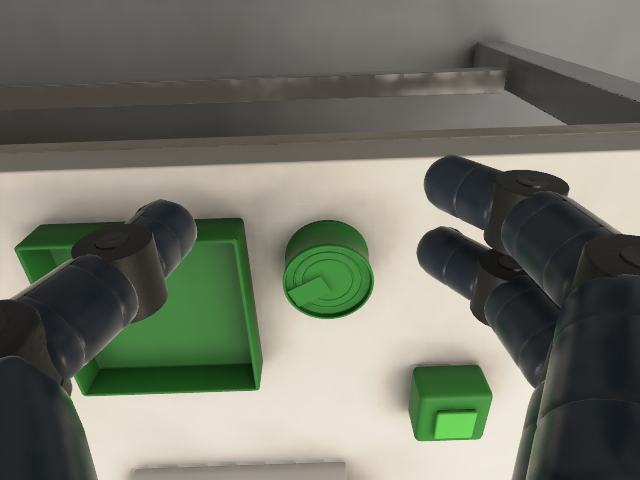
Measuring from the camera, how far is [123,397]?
1.172ft

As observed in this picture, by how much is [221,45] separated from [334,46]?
0.240 m

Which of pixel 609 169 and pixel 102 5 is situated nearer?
pixel 609 169

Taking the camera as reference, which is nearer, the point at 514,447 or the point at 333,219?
the point at 333,219

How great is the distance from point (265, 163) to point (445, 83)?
60.7 centimetres

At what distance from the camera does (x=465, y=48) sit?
92.2 centimetres

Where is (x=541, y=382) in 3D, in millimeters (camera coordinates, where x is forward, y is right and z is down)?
(85, 44, 28)

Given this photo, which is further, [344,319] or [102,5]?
[102,5]

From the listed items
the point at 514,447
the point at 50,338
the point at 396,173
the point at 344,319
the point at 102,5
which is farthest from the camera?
the point at 102,5

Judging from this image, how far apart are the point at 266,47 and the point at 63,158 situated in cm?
73.8

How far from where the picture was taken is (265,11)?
2.885ft

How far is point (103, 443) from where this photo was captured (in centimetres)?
38.8

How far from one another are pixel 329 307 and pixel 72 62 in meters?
0.943

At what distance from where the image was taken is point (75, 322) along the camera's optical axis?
85 millimetres

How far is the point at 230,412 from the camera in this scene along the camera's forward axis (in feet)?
1.211

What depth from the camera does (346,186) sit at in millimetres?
262

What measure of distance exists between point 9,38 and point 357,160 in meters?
1.001

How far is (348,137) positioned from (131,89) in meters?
0.611

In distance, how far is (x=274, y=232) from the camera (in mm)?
278

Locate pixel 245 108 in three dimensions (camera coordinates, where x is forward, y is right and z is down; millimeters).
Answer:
(979, -170, -300)

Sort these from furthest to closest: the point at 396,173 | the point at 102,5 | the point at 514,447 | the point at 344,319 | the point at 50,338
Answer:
the point at 102,5, the point at 514,447, the point at 344,319, the point at 396,173, the point at 50,338

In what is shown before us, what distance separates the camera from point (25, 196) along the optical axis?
0.860ft

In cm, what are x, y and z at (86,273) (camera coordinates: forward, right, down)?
(9.2, -5.0, 0.7)
